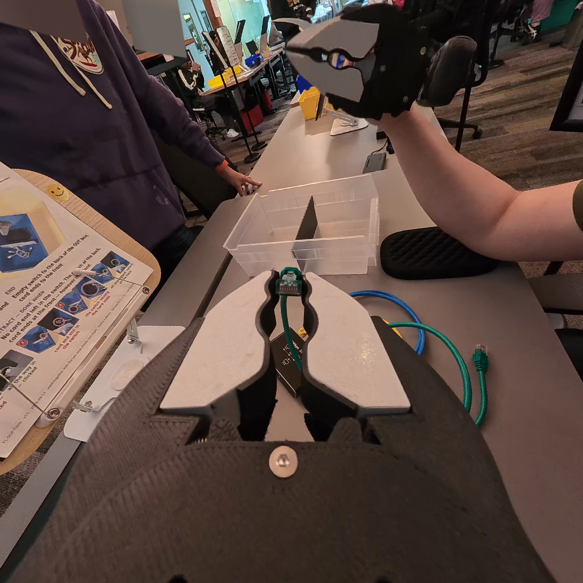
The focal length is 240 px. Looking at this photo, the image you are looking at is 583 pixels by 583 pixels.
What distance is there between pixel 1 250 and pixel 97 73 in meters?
0.554

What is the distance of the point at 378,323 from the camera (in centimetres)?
9.1

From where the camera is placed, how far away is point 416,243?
467 mm

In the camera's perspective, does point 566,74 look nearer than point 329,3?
Yes

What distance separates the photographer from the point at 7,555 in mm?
328

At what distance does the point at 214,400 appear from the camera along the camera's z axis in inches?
2.56

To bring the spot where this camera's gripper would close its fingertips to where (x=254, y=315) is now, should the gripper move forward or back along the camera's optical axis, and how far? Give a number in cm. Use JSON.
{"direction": "back", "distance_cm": 4.8}

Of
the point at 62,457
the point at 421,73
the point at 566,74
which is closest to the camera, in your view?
the point at 421,73

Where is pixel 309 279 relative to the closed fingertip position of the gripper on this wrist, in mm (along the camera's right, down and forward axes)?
(9, 3, -27)

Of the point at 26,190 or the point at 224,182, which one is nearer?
the point at 26,190

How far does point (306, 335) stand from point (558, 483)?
0.308 metres

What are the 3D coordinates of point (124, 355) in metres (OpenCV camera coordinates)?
(-0.348, 0.133, 0.510)

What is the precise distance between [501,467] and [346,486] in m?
0.325

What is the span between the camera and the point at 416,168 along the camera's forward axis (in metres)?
0.360

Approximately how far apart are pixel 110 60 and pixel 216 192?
48.9 cm

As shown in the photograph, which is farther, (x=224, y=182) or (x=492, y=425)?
(x=224, y=182)

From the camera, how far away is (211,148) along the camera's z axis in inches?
32.97

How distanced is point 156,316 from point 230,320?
1.848 ft

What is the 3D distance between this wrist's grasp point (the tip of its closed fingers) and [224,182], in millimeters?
1135

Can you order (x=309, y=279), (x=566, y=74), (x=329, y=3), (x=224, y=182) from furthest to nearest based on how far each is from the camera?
(x=329, y=3) > (x=566, y=74) > (x=224, y=182) > (x=309, y=279)

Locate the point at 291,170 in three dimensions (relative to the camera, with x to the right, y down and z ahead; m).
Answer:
(0.001, -0.484, 0.980)

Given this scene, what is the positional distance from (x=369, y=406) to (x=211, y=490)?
40 mm

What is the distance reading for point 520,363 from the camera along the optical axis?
307 mm

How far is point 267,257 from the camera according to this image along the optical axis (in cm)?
49.6

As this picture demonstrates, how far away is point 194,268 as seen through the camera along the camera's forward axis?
665 mm

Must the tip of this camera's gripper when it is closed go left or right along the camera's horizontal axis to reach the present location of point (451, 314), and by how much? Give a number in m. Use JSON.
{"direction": "right", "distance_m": 0.245}

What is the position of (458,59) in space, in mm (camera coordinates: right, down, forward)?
(138, -190, 201)
